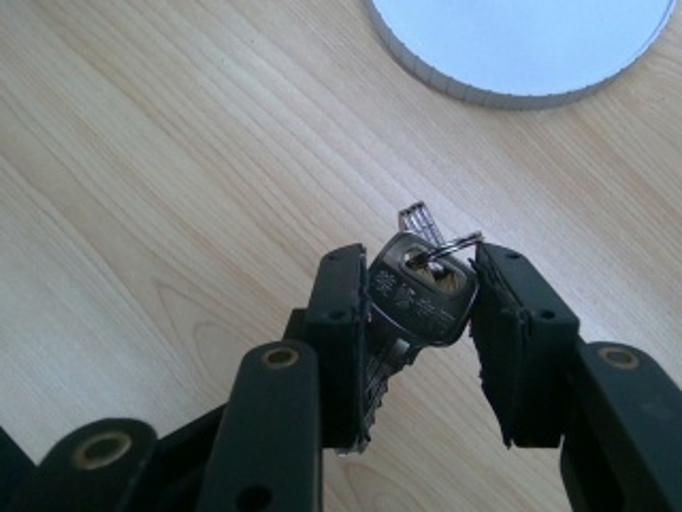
| point (469, 380) range from camera | 8.7 inches |
| closer one (point (220, 82), point (258, 402)) | point (258, 402) |
| point (62, 280) distance from lens | 9.6 inches |
| point (184, 97) camera depth | 9.9 inches |
| point (452, 129) camera range | 9.3 inches |
| line length point (220, 82) to point (62, 280) | 5.1 inches |
| depth reading for point (614, 368) | 2.6 inches |
